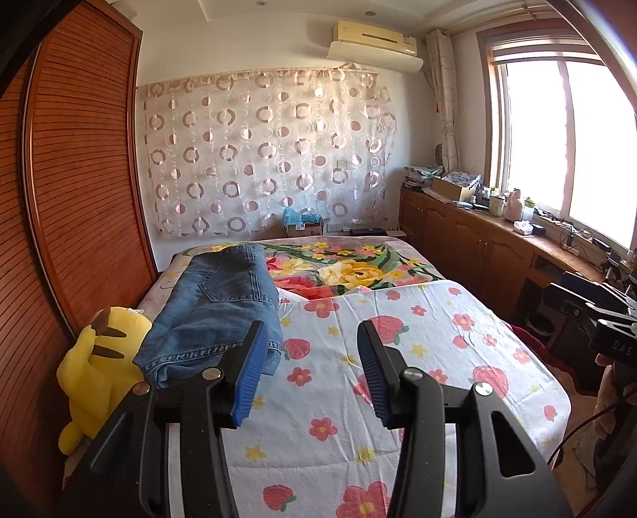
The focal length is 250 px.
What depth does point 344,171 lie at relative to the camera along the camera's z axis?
200.4cm

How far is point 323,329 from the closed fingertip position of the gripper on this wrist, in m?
0.289

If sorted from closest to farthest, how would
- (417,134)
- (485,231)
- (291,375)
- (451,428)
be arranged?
(451,428) → (291,375) → (485,231) → (417,134)

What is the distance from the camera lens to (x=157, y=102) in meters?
1.348

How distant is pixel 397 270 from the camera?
117.5 cm

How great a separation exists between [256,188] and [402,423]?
6.713 feet

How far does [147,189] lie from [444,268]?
252.8 cm

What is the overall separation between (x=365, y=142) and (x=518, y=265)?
1.556 meters

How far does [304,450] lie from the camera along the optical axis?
22.6 cm

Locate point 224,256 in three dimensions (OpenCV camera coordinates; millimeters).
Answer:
(-153, -21, 401)

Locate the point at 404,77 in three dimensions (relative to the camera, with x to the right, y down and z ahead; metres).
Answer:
(0.844, -1.778, 1.666)

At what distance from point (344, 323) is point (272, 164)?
176.6 cm

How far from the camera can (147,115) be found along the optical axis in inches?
54.04

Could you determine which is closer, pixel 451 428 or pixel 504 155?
pixel 451 428

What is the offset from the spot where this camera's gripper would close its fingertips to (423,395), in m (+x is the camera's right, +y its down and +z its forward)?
(0.035, 0.006, -0.065)

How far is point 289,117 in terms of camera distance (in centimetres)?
171.0

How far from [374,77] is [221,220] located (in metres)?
1.863

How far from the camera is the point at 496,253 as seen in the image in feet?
4.047

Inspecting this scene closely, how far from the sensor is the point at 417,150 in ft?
6.651

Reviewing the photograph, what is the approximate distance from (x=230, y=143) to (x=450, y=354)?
197.8 centimetres

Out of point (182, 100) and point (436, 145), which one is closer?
point (182, 100)

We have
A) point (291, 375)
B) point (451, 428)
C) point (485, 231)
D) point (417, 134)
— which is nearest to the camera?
point (451, 428)

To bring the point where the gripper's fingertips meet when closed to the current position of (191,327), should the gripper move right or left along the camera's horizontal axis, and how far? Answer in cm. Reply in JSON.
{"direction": "left", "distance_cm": 14.7}

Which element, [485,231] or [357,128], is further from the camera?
[357,128]

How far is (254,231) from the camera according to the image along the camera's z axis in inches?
81.47

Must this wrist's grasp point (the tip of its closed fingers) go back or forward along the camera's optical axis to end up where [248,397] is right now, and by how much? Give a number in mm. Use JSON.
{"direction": "back", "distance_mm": 51}

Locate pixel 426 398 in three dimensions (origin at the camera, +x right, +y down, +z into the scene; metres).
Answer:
(0.036, 0.041, 0.064)
